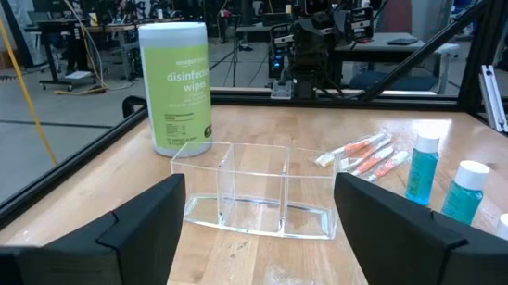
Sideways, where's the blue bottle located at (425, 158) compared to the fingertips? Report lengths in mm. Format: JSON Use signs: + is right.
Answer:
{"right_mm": 200}
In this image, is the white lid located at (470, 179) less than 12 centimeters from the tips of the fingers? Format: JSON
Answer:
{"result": false}
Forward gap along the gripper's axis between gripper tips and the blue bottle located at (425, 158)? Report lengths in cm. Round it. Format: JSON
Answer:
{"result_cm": 20}
